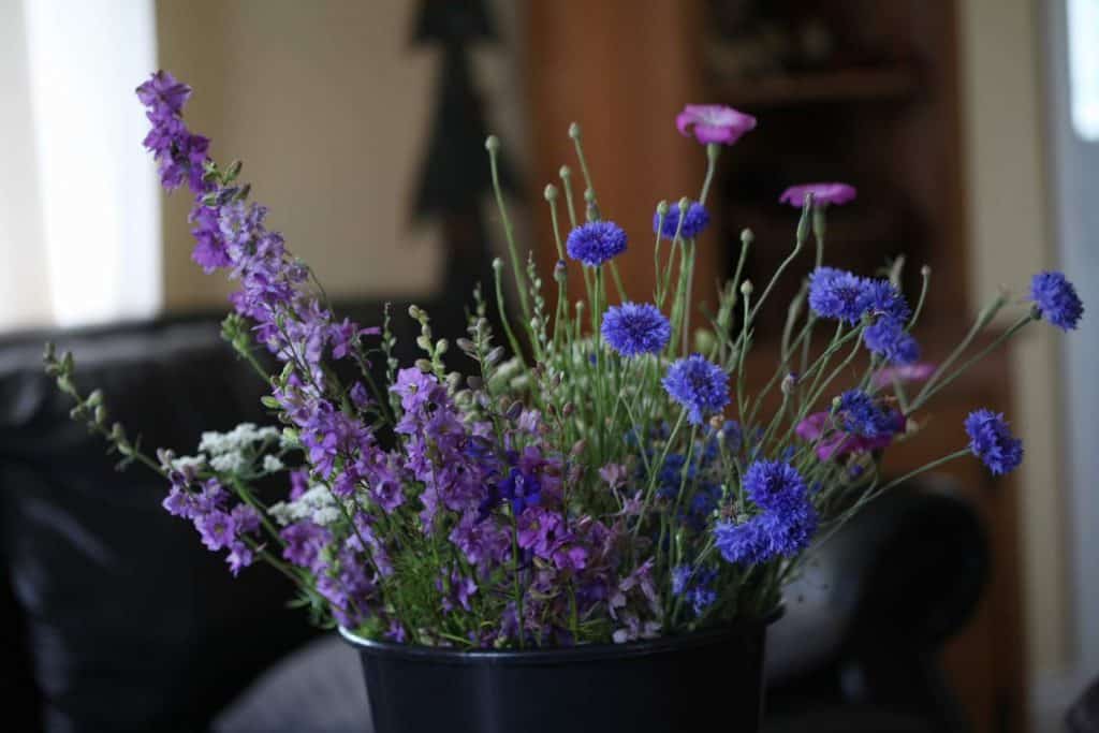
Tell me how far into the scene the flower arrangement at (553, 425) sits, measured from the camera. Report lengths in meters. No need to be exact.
1.29 meters
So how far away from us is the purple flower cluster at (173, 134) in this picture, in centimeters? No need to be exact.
126 centimeters
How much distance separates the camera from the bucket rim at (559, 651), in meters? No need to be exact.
1.23 meters
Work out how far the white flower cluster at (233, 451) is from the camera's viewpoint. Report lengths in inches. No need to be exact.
53 inches
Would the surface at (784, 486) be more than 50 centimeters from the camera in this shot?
yes
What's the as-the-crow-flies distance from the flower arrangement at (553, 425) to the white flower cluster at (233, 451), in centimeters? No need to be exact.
21 centimeters
